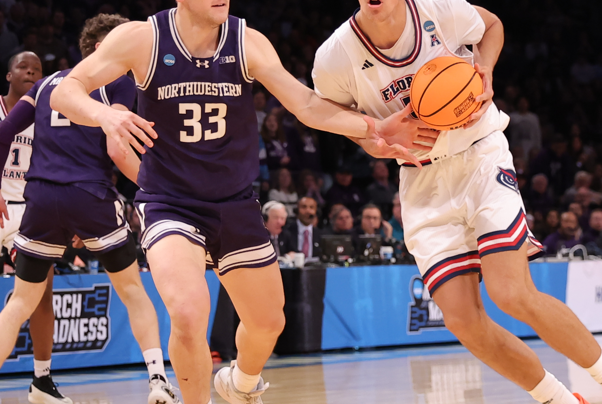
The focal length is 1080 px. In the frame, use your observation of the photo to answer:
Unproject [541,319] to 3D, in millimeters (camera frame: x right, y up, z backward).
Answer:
(1067, -521, -4809)

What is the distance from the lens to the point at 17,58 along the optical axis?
23.3 feet

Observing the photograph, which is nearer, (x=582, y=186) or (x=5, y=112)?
(x=5, y=112)

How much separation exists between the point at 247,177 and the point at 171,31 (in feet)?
2.47

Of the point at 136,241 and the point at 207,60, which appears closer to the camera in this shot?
the point at 207,60

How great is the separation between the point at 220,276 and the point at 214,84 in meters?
0.91

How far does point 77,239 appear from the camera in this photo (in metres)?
7.02

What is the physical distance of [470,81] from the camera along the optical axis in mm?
4791

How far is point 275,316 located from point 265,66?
45.6 inches

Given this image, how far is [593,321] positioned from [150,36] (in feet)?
30.0

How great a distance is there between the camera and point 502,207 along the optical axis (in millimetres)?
4886

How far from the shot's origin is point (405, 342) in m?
11.6

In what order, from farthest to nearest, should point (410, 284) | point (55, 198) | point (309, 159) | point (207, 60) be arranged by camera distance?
point (309, 159) > point (410, 284) > point (55, 198) > point (207, 60)

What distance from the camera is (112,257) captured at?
6.68m

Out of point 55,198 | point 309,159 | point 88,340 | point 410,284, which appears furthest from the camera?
point 309,159

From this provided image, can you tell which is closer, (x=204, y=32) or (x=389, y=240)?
(x=204, y=32)

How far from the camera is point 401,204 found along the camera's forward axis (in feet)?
17.3

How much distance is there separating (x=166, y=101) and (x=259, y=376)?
1.44 m

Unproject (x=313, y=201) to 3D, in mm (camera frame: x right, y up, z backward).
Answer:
(137, 2, -12212)

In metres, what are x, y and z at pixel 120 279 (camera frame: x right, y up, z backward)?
(-1.12, -0.48, -6.74)

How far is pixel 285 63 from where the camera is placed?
16.5 meters

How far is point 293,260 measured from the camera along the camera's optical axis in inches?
426

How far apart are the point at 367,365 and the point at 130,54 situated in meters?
5.49
